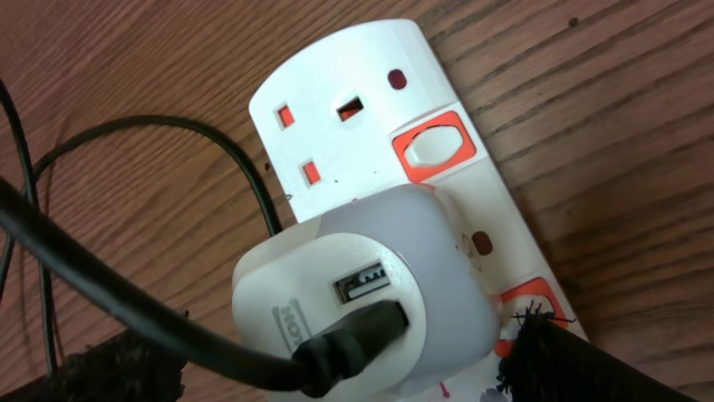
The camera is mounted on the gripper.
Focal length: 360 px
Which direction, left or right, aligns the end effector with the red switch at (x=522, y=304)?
right

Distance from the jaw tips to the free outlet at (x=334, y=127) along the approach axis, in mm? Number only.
47

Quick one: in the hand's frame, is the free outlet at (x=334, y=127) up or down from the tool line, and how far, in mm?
up 43

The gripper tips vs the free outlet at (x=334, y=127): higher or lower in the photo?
lower

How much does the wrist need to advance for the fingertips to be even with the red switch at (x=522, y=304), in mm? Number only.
8

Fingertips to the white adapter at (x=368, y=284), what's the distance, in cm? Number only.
2.2

